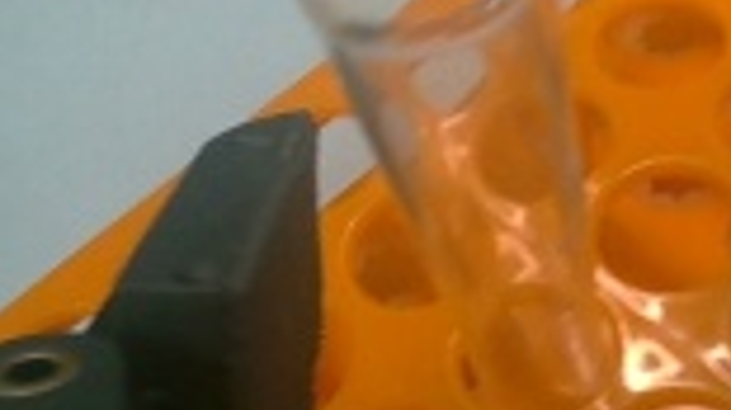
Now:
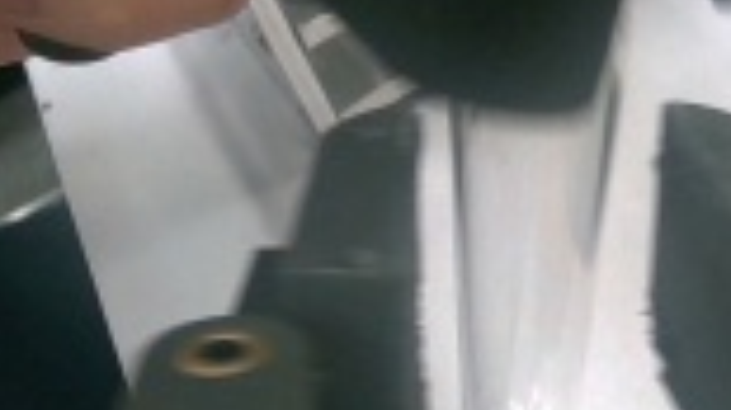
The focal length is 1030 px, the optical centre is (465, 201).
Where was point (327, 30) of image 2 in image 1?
out of view
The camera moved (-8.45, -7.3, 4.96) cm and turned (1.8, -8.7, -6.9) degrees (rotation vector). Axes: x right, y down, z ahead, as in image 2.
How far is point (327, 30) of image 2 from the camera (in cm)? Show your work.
Same point in image 1: out of view, so can't triangulate
Depth by eye ≈ 25.5 cm
